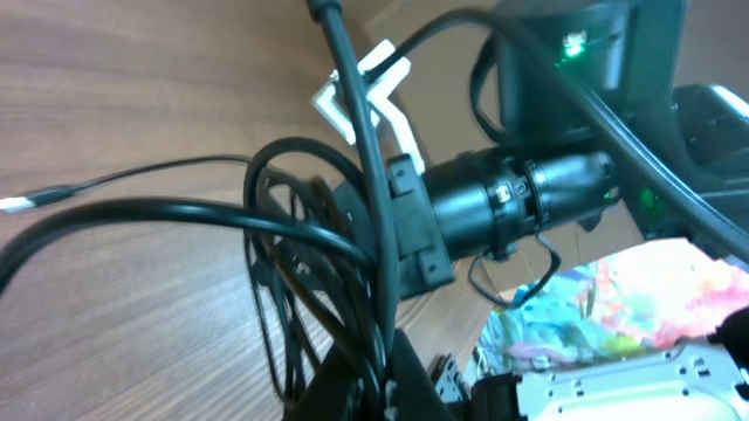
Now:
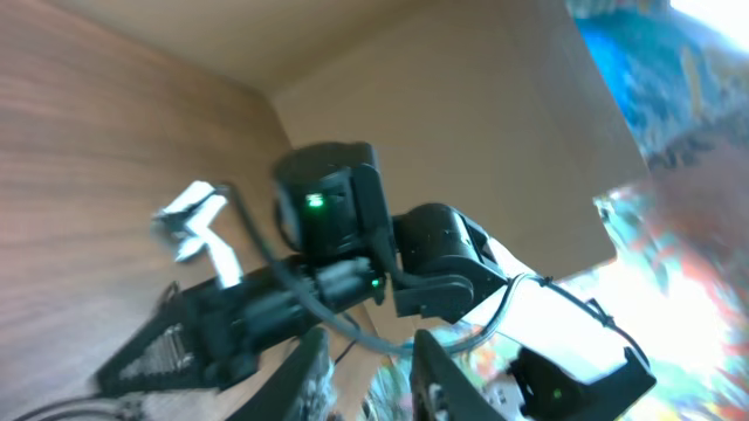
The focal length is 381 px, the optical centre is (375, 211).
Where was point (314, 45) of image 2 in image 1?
out of view
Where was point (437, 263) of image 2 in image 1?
moved
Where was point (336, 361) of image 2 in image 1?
[444, 302]
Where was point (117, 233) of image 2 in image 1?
[211, 158]
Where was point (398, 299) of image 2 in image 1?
moved
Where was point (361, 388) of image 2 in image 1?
[471, 334]
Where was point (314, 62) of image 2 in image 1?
out of view
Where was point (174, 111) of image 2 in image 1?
[263, 37]
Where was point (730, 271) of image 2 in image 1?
out of view
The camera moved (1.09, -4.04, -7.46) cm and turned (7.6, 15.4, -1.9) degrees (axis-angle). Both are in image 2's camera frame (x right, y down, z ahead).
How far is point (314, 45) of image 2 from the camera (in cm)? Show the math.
Same point in image 1: out of view, so can't triangulate
Depth by eye ~ 92.4 cm
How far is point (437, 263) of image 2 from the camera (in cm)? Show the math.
Same point in image 1: it moved, so can't triangulate
Depth by eye ~ 25.6 cm
